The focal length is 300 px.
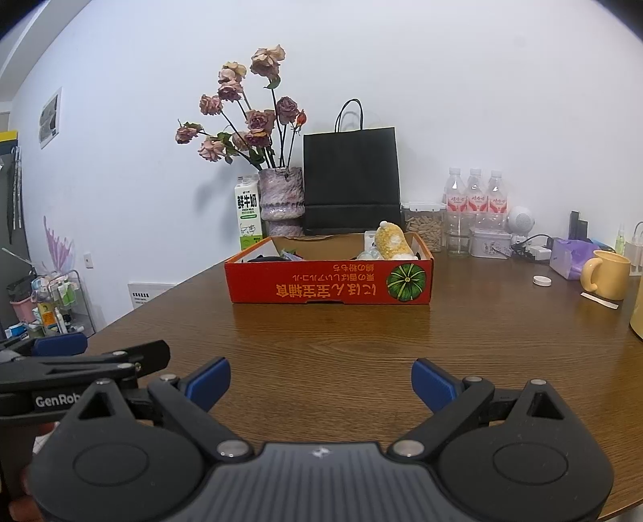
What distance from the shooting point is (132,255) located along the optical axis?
1207 mm

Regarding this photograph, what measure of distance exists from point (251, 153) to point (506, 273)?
2.387 feet

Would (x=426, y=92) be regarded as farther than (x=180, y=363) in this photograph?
Yes

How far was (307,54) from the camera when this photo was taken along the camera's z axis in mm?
724

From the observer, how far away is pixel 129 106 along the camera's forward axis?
94.3 cm

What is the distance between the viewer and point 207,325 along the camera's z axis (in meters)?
0.43

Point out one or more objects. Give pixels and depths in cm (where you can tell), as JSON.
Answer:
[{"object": "white cap", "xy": [542, 280], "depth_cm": 48.0}, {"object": "purple tissue pack", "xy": [571, 257], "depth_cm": 47.5}, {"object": "yellow plush corn cob", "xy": [392, 241], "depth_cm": 50.6}, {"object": "yellow mug", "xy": [607, 275]}, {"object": "red cardboard box", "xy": [330, 283], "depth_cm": 45.4}]

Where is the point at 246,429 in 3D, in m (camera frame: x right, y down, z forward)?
(-0.064, 0.119, 0.230)

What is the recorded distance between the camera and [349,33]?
0.66 metres

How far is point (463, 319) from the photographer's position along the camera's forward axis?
386 millimetres

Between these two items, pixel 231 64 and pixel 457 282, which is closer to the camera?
pixel 457 282

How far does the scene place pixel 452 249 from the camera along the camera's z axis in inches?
27.35

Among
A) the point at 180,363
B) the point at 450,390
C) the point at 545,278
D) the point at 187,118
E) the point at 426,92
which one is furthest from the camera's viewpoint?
the point at 187,118

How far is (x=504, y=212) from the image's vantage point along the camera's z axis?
701 millimetres

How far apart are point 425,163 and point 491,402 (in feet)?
2.74

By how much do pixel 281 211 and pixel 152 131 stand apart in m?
0.74

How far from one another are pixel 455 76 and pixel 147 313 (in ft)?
3.23

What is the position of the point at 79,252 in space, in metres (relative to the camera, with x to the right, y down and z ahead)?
(-1.457, -0.222, 1.345)
